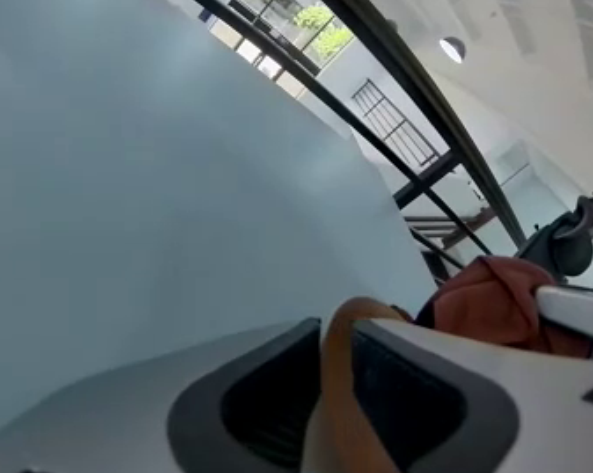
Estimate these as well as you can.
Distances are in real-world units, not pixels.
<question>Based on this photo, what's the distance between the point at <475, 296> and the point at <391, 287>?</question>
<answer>Roughly 15.1 cm</answer>
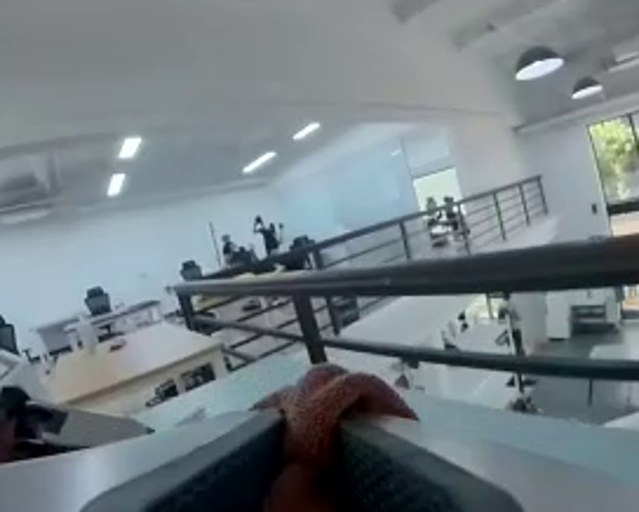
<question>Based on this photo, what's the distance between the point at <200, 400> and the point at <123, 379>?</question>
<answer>Roughly 63.4 cm</answer>
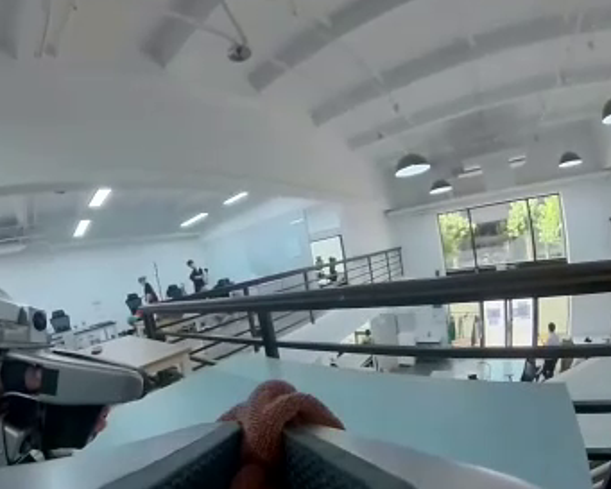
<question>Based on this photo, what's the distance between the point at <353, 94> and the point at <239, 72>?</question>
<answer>Roughly 197.4 cm</answer>
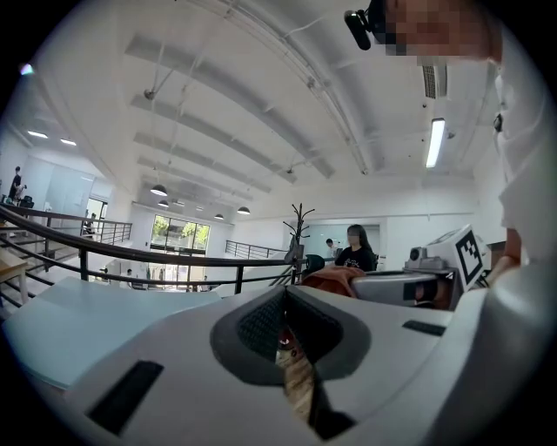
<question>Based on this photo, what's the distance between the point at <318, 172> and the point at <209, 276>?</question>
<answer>Roughly 757.6 cm</answer>
